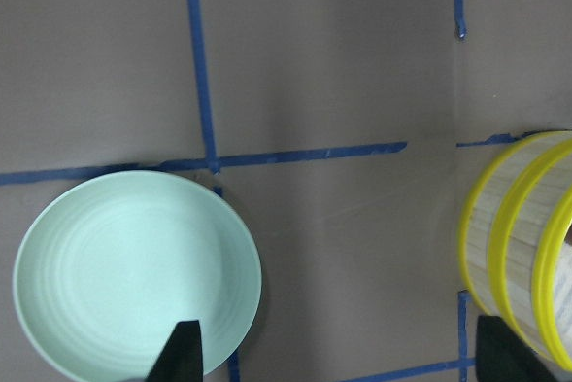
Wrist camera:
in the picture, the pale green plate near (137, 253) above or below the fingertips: above
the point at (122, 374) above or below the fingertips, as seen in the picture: below
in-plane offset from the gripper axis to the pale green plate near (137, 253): left: 161 mm, down: 45 mm
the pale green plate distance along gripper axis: 239 mm
